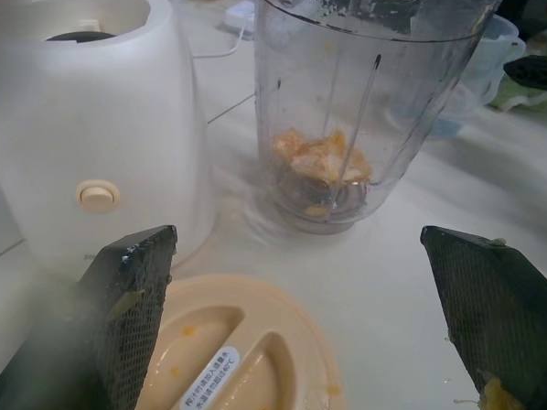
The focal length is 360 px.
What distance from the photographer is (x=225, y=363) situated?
176 mm

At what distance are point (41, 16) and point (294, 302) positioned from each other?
212 mm

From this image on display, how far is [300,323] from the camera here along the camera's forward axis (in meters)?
0.203

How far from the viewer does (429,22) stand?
0.480ft

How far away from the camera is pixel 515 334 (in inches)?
2.51

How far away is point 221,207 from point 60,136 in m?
0.145

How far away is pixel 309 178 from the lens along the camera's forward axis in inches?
9.05

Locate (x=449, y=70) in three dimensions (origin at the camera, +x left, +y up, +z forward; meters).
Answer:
(-0.084, 0.065, 0.173)

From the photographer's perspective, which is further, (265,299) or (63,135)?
(265,299)

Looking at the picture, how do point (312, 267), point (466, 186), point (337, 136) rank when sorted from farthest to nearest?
point (466, 186) → point (312, 267) → point (337, 136)

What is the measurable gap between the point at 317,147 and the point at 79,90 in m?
0.124

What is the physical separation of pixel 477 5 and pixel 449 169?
0.744 ft

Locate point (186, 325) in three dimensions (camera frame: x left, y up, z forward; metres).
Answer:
(0.049, -0.067, 0.197)

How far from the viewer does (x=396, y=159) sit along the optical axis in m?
0.226

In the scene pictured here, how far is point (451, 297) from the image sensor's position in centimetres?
8.5

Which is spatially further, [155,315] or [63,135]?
[63,135]

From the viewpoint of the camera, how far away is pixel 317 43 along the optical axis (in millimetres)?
160

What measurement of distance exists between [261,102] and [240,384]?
0.510 feet

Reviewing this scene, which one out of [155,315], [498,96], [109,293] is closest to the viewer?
[109,293]

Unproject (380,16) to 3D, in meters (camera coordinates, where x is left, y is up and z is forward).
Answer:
(-0.043, 0.076, 0.144)

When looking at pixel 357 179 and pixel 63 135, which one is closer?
pixel 63 135

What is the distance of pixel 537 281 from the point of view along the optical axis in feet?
0.212

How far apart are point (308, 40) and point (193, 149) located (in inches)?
3.60
